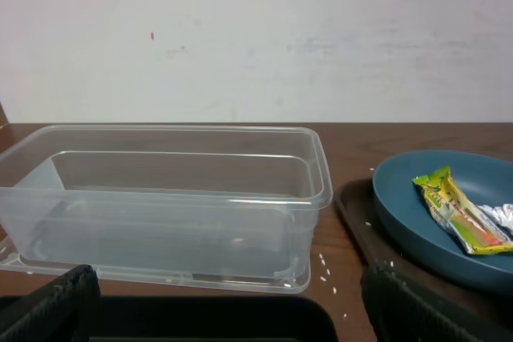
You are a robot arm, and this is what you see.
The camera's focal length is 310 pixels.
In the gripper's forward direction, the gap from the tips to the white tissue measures 7.8 inches.
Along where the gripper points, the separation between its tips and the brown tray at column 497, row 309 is 4.2 inches.
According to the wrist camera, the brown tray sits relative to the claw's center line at 5.6 inches down.
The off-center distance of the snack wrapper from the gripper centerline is 9.6 inches right.
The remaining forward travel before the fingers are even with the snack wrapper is 7.8 inches.
